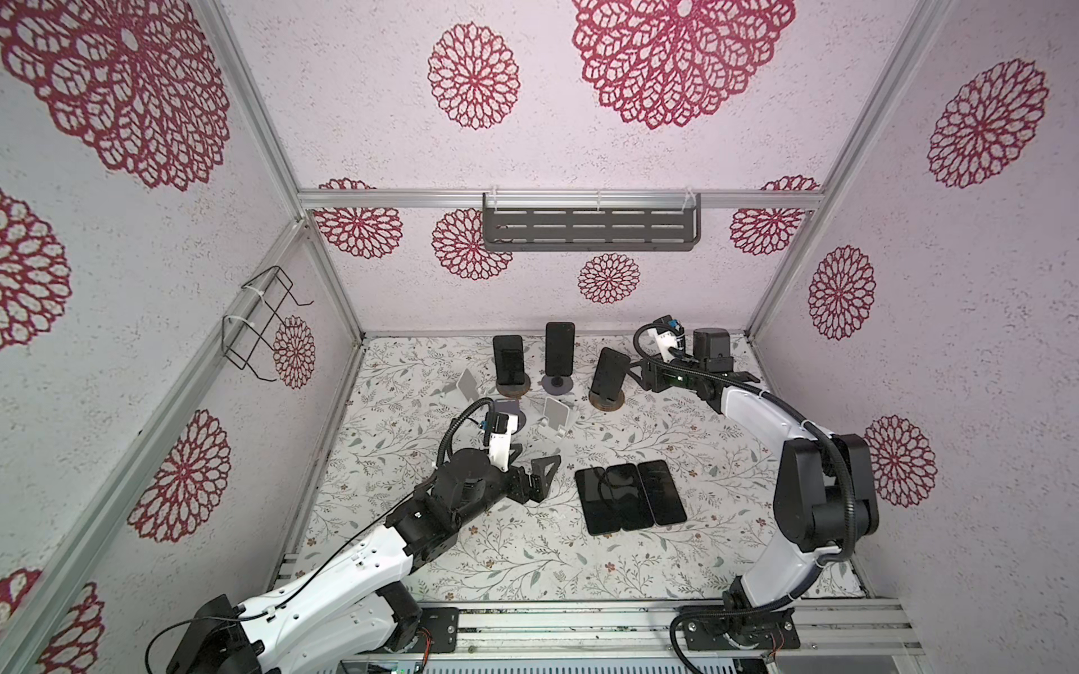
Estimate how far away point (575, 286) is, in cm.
116.4
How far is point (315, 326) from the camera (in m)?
1.066
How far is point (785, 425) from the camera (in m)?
0.554
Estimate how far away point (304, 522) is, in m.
0.902
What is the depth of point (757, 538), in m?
0.865
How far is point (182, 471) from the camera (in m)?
0.664
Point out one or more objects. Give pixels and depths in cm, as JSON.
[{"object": "black phone", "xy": [509, 360], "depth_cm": 115.5}, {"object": "black phone", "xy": [560, 341], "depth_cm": 102.1}, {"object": "white stand", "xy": [554, 423], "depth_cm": 99.1}]
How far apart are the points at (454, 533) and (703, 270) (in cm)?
93.1
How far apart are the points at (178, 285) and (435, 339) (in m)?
0.637
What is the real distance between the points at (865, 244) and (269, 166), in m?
1.248
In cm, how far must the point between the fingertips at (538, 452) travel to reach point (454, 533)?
22.9
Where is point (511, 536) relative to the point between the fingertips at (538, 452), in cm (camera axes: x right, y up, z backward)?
-5.7, -19.5, -11.0
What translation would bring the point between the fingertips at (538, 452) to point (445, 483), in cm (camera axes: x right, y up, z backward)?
-12.4, -0.2, 20.4
